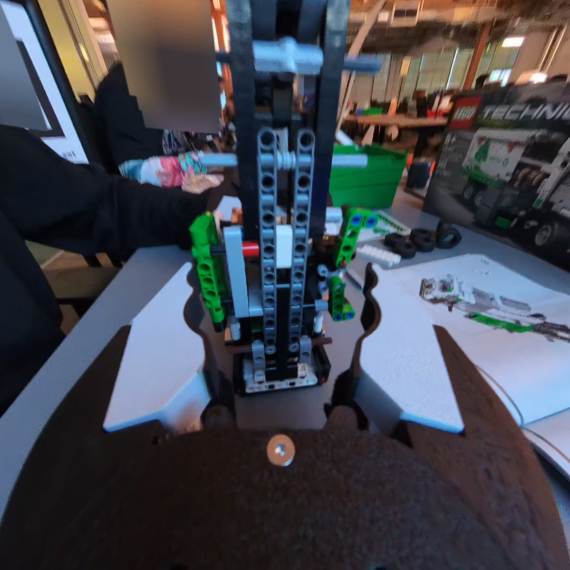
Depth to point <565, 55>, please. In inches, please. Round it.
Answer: 174 inches.
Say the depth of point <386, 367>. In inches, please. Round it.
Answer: 3 inches.
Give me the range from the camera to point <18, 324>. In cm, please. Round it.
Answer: 27 centimetres.
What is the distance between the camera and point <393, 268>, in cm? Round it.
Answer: 32 centimetres.
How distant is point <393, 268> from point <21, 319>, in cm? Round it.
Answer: 45 centimetres.
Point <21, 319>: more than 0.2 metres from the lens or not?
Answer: Yes.
